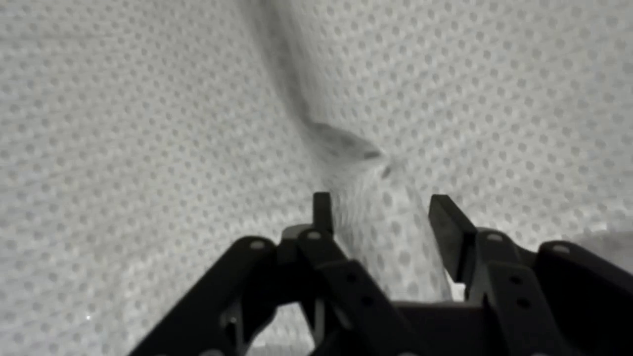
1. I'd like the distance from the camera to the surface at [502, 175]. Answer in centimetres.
Close to 22.6 cm.
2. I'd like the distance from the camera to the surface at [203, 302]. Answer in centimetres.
Close to 9.0 cm.
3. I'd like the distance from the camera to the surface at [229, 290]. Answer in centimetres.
Close to 9.4 cm.
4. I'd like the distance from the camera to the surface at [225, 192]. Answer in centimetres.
Close to 22.9 cm.
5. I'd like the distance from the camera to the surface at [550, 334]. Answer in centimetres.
Close to 7.4 cm.
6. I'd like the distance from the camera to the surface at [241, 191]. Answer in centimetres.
Close to 22.7 cm.
